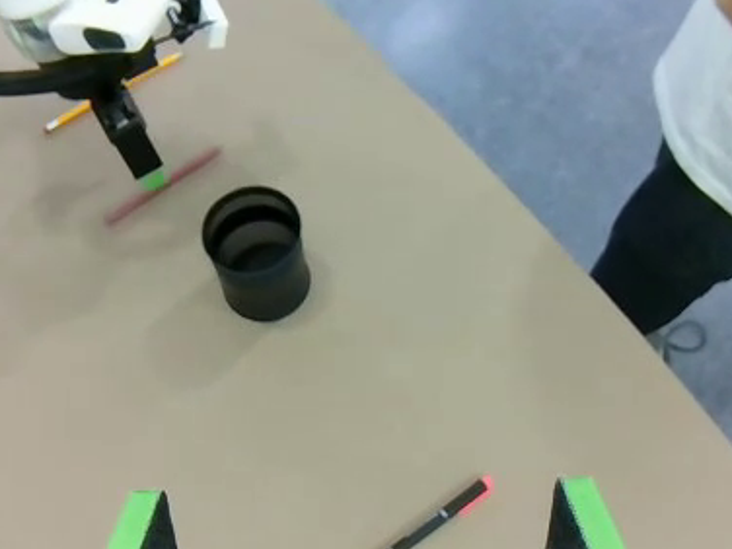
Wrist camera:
* **the pen holder width (real):** 0.078 m
* **physical length of the pen holder:** 0.119 m
* **the pen holder camera distance:** 0.607 m
* **the black pen depth value:** 0.562 m
* **Euclidean distance the pen holder at (254, 226) to the black pen at (481, 487):** 0.293 m
